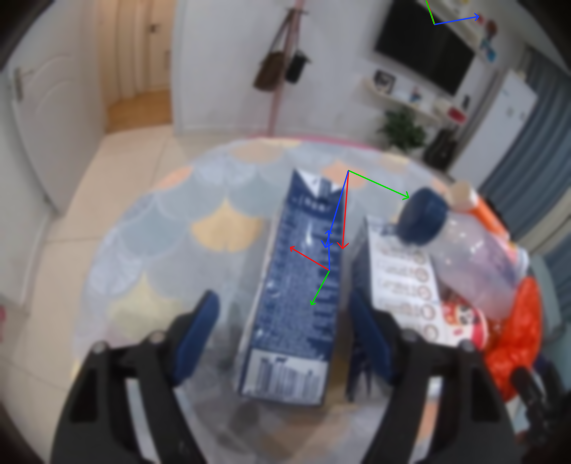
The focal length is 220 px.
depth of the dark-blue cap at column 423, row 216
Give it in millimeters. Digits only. 120
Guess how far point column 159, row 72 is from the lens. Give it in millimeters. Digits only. 1842
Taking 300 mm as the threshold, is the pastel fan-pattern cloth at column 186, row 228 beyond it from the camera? No.
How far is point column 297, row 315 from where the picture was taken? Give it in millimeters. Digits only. 91
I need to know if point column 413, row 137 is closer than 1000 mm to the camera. No.
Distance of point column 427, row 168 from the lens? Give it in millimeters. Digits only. 1996
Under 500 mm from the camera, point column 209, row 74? No.
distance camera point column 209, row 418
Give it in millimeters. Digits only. 94
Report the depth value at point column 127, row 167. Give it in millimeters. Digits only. 1141
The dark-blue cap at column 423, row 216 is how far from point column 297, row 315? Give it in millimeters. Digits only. 98
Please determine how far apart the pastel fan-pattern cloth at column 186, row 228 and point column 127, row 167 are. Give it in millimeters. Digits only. 1461
